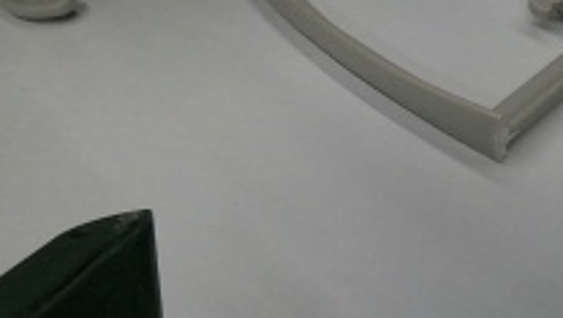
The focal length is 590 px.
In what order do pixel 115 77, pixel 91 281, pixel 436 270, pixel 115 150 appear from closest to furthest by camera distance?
pixel 91 281, pixel 436 270, pixel 115 150, pixel 115 77

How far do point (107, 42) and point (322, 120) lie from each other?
9.2 cm

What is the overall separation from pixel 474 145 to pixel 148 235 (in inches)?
4.25

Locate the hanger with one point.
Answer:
(379, 72)

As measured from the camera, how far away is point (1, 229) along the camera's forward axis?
184 mm

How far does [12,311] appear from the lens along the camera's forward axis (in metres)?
0.067

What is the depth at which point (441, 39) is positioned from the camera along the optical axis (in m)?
0.198

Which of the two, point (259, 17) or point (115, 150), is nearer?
point (115, 150)

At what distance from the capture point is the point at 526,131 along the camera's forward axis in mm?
167

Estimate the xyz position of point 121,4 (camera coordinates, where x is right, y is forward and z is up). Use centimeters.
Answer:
(-6.0, 24.3, 5.9)

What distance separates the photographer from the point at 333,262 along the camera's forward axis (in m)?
0.154

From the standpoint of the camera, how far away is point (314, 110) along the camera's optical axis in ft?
0.620

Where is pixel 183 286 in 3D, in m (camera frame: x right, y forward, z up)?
(-0.025, 0.159, -0.033)

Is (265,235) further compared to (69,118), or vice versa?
(69,118)

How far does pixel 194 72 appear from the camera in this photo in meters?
0.211

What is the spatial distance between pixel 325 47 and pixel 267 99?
2.8 cm

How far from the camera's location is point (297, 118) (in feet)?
0.617

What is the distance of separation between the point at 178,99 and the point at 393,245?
91 mm
